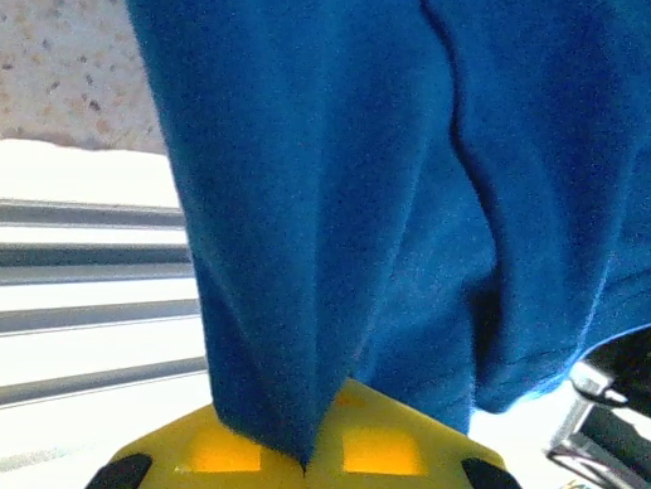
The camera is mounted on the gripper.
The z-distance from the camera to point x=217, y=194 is 8.3 centimeters.
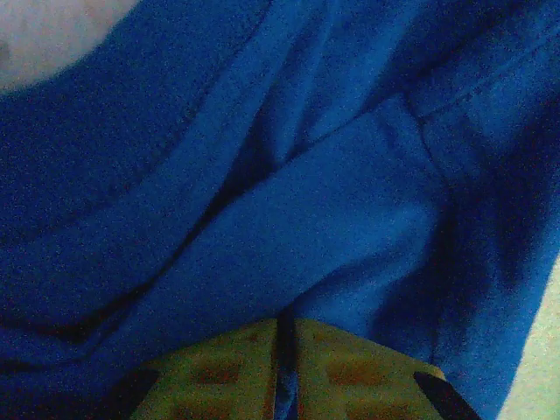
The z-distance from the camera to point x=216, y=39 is 6.2 centimeters.
